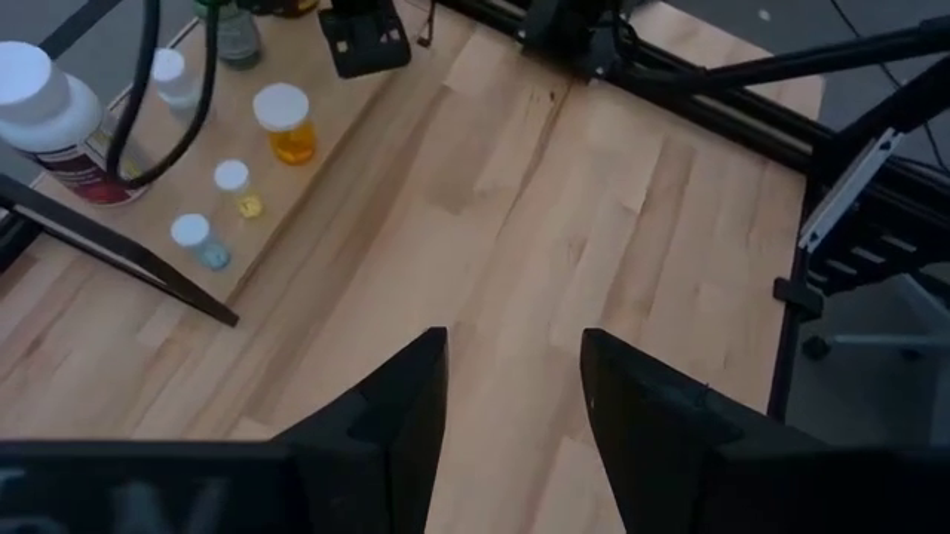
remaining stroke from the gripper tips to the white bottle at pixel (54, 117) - 24.5 centimetres
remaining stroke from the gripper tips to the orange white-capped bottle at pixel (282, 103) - 33.6 centimetres
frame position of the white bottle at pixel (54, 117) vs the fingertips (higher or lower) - Higher
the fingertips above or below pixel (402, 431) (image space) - Above
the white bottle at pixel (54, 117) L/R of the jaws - Left
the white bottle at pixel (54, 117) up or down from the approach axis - Up
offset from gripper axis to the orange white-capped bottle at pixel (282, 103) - Left by 17.8 centimetres and up by 5.2 centimetres
